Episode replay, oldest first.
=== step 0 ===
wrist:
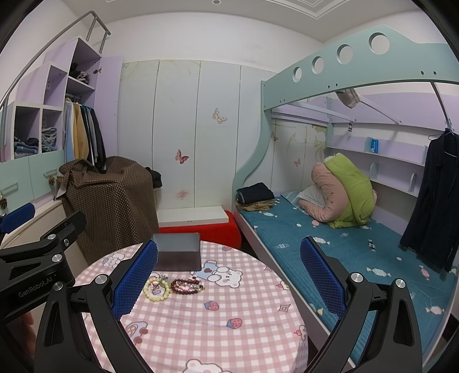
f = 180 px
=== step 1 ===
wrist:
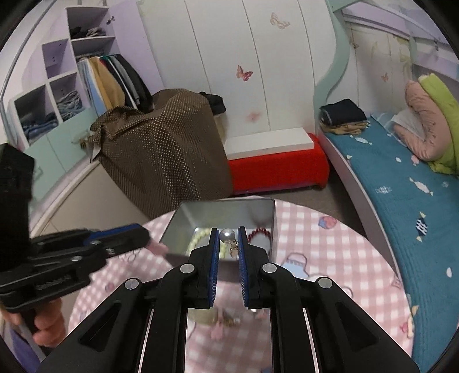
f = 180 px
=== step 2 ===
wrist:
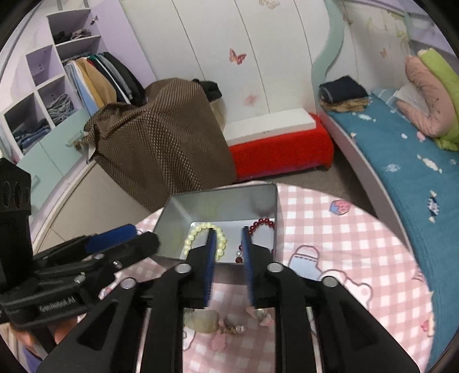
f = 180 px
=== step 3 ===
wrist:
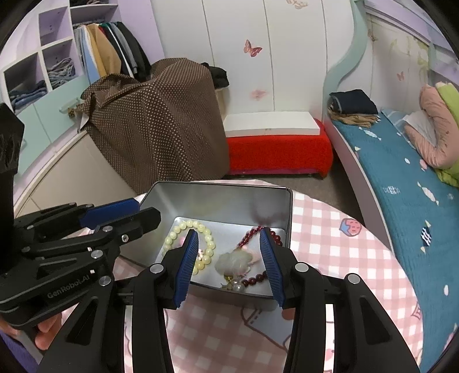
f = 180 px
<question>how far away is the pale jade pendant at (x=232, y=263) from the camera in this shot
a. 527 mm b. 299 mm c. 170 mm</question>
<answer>c</answer>
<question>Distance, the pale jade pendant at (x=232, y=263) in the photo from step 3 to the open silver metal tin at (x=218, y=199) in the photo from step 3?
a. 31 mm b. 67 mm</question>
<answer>b</answer>
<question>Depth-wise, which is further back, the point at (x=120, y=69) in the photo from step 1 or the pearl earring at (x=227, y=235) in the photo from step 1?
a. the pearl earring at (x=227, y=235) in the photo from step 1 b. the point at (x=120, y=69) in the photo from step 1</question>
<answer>b</answer>
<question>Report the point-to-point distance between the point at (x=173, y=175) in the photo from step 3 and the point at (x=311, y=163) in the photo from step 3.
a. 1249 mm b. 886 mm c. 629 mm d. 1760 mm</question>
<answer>b</answer>
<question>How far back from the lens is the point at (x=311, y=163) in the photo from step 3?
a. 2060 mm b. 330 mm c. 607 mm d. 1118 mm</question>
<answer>d</answer>
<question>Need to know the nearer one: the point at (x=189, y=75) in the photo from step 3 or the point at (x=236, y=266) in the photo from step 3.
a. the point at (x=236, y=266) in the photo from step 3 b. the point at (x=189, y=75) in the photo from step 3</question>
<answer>a</answer>
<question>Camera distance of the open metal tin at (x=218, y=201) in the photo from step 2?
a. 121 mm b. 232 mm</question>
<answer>b</answer>
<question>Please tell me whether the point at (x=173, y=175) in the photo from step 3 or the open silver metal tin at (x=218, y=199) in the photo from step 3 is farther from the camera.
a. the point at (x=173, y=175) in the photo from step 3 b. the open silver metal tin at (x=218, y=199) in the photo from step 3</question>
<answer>a</answer>
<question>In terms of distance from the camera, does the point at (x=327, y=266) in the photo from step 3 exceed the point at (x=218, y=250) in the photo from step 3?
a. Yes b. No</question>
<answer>b</answer>
